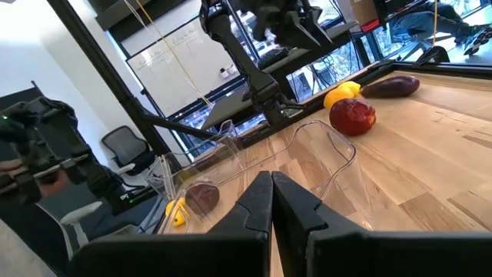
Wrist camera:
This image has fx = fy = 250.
Q1. Determine the left-right offset of the bright red round fruit at <352, 114> from the fingertips.
A1. That's 188 mm right.

Q2. How much should the hand move in the plane normal to the approach direction to point right at the dark red round fruit at <202, 196>?
A2. Needs 113 mm left and 239 mm down to point at the dark red round fruit at <202, 196>.

Q3. Determine the axial distance between the fingertips and the bright red round fruit at <352, 114>.
A3. Roughly 381 mm.

Q4. How far must the end effector move forward until its tips are level with the dark red round fruit at <202, 196>?
A4. 352 mm from the fingertips.

